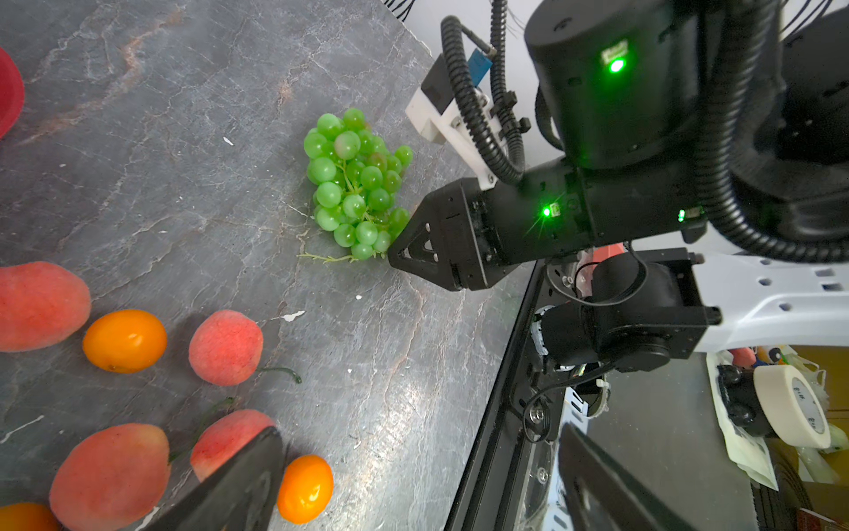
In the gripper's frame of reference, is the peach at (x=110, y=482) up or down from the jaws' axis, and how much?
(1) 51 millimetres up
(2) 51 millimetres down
2
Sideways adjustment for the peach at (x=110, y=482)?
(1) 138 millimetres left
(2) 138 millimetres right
1
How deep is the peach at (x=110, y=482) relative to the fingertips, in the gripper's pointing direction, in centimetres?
1.6 centimetres.
